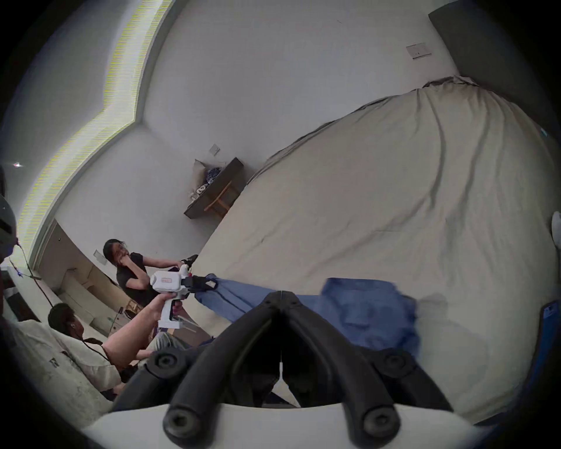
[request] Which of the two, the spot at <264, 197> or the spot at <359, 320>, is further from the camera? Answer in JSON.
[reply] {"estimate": "spot at <264, 197>"}
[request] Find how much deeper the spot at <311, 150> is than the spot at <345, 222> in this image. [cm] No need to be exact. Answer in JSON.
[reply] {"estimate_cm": 55}
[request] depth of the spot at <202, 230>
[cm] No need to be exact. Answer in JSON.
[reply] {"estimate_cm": 231}
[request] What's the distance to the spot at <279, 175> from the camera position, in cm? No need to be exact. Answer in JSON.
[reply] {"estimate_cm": 100}
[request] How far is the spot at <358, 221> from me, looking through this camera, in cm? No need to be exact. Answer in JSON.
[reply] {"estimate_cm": 37}
